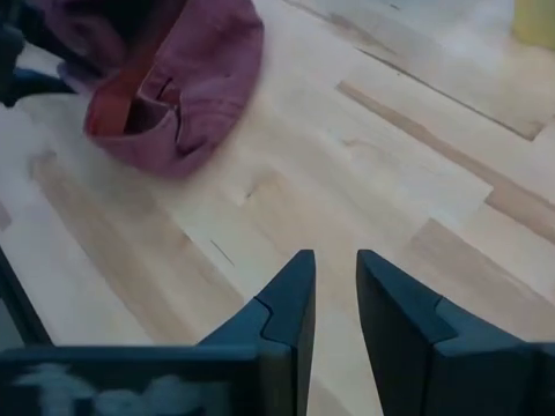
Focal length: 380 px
Operator: The point at (322, 72) or the point at (406, 135): which one is farther away from the camera?
Robot: the point at (322, 72)
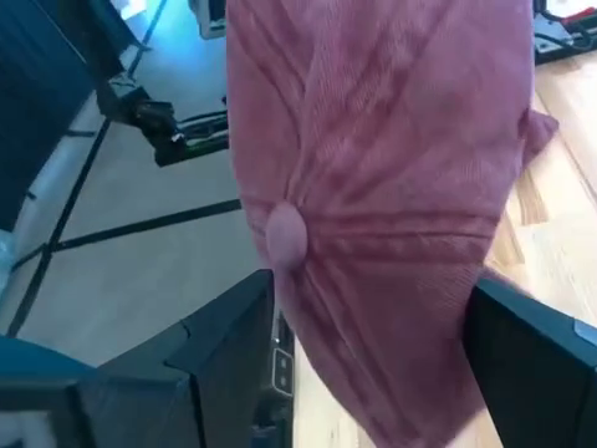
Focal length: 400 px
Operator: The point at (564, 35) or the point at (103, 214): which one is farther away from the camera?
Robot: the point at (103, 214)
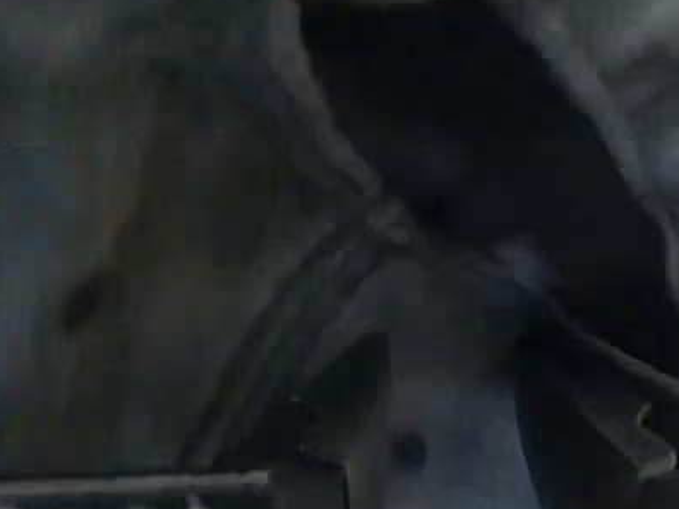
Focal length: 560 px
Operator: The point at (251, 304) or the point at (602, 417): which one is farther away from the camera?
Robot: the point at (251, 304)
